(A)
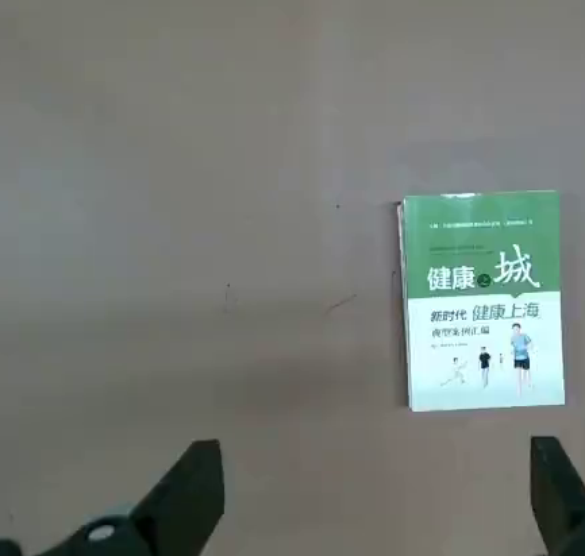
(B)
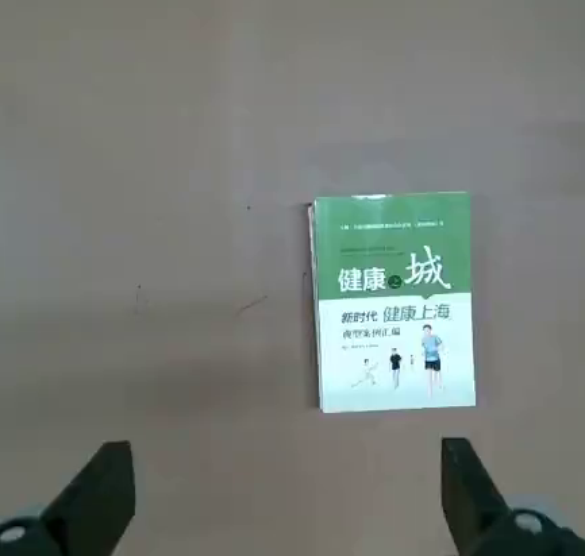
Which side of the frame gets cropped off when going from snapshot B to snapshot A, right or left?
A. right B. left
A.
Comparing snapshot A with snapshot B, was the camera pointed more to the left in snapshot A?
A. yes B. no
A.
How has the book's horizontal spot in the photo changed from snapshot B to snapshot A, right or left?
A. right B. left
A.
